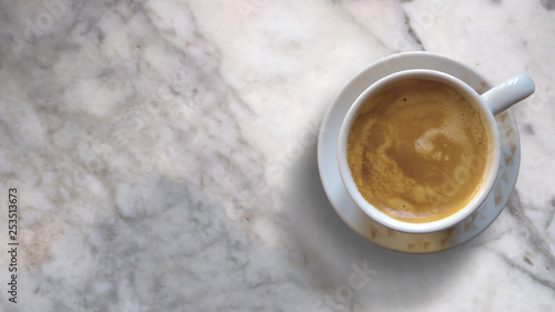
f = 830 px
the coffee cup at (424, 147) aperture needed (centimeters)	10.4
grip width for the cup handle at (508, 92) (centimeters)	1.5
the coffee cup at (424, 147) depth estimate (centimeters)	53.2
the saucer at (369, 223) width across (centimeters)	13.4
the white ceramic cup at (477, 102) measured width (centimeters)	9.8
